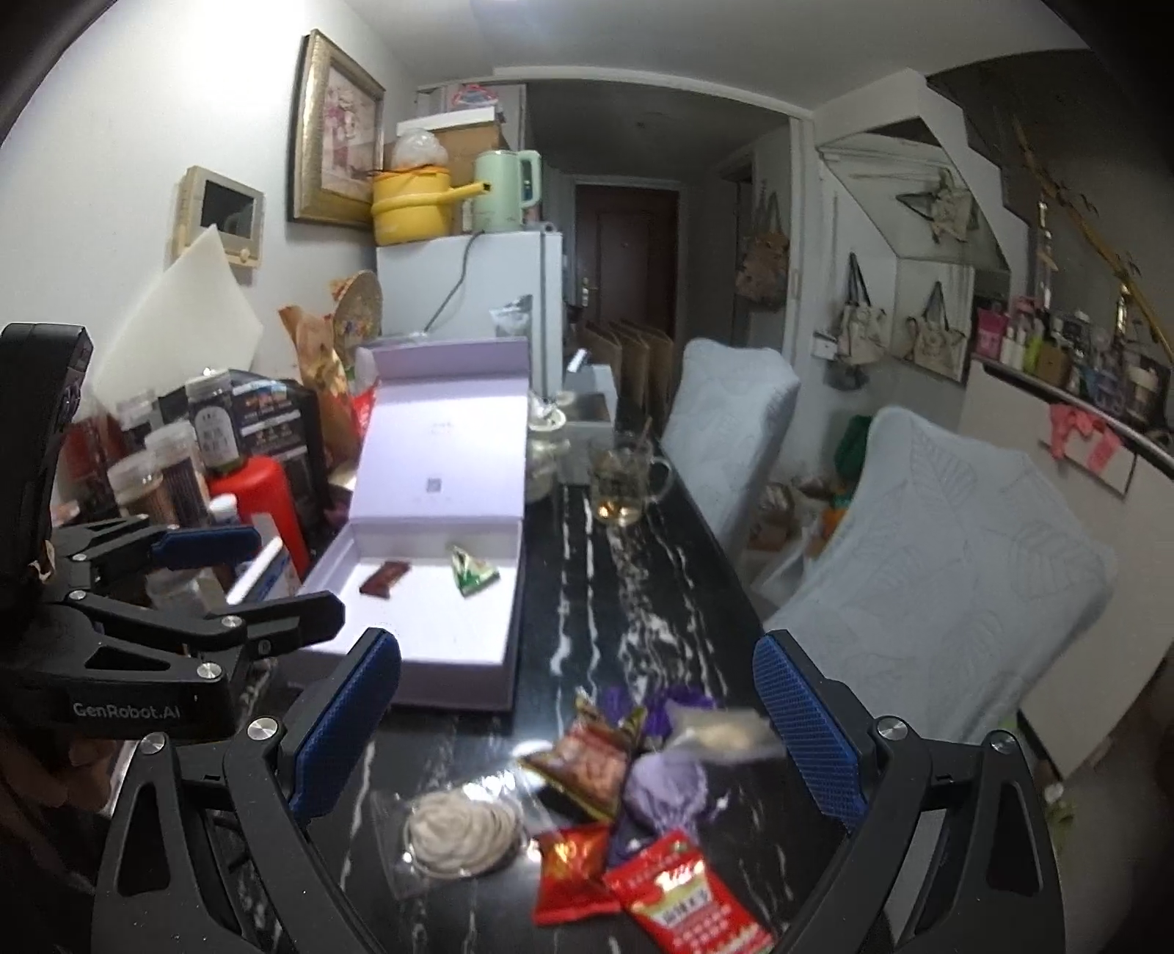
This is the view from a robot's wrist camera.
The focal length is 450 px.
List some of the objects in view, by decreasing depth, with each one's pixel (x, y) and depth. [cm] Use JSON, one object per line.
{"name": "light green electric kettle", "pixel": [502, 208], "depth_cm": 99.5}
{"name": "yellow pot", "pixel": [415, 204], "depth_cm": 91.4}
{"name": "light blue covered chair", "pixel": [731, 414], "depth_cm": 84.0}
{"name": "red snack packet", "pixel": [363, 403], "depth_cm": 68.9}
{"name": "glass tea cup", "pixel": [621, 463], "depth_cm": 58.0}
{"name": "lavender cardboard box", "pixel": [441, 465], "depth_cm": 54.1}
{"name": "brown snack packet", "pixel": [322, 370], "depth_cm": 49.0}
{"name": "green wrapped candy", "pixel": [472, 574], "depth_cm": 48.9}
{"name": "red plastic bottle", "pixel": [260, 486], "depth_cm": 40.8}
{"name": "purple wrapped candy", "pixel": [615, 703], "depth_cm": 35.7}
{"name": "brown snack packet", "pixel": [588, 765], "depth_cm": 26.2}
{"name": "purple wrapped candy", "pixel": [665, 792], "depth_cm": 24.8}
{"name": "purple wrapped candy", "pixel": [629, 837], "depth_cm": 24.5}

